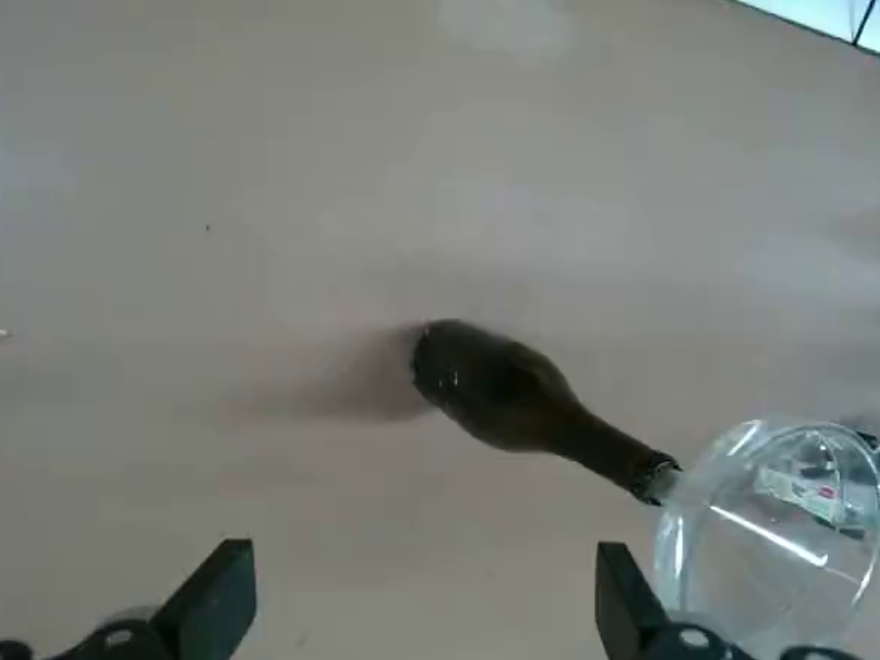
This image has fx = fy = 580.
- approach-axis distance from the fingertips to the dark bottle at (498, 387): 28 centimeters
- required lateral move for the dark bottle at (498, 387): Right
